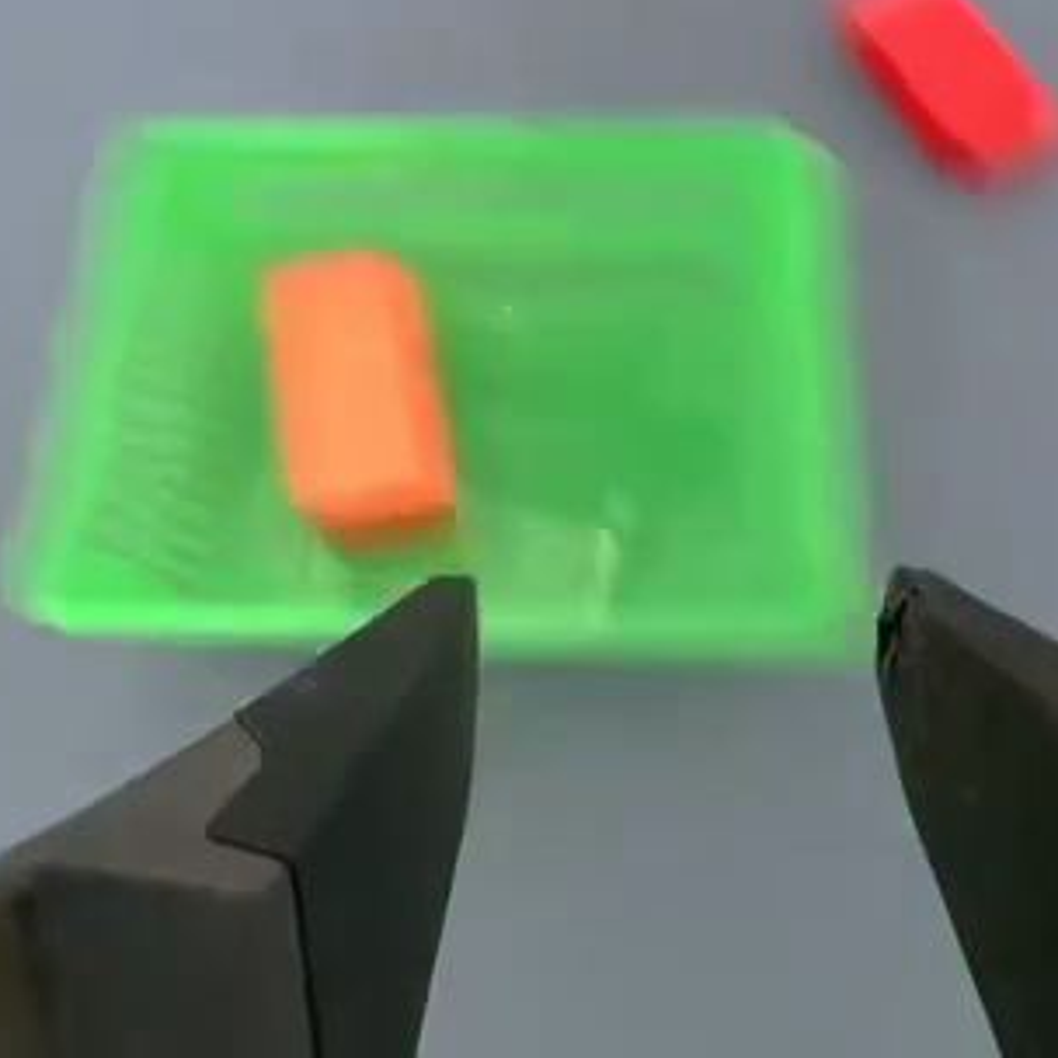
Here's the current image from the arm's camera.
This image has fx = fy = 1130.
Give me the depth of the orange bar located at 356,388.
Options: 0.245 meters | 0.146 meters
0.245 meters
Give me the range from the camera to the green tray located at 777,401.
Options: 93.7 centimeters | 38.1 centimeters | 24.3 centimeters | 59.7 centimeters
24.3 centimeters
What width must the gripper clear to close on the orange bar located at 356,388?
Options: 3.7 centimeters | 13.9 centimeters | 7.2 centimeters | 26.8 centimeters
3.7 centimeters
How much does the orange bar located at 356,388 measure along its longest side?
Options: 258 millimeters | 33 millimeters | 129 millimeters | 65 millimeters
65 millimeters
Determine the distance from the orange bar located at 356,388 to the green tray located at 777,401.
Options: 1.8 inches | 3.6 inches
3.6 inches
